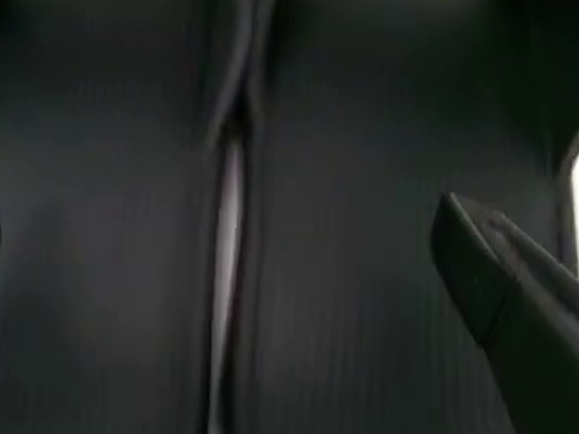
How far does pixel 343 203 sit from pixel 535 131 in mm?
63

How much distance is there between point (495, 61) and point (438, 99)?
0.024 m

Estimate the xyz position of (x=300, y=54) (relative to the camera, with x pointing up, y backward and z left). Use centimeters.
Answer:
(4.7, -17.8, -0.2)

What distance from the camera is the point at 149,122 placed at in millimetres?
160

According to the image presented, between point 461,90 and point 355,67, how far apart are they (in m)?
0.031

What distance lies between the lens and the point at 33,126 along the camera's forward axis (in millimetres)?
153

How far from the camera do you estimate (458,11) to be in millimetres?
195

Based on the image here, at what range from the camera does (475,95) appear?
7.23 inches

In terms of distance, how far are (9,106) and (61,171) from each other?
1.04 inches

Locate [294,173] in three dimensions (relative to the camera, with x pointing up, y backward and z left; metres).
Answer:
(0.012, -0.162, -0.001)

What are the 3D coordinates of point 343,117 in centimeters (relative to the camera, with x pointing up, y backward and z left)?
(2.8, -17.1, -1.4)

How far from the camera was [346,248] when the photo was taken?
0.155m

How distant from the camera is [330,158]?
0.542 ft

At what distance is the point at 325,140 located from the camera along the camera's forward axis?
16.7cm

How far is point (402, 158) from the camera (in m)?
0.170

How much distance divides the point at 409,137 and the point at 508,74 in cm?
3.9

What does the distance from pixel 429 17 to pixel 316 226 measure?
0.266ft

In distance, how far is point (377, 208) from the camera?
0.162 meters
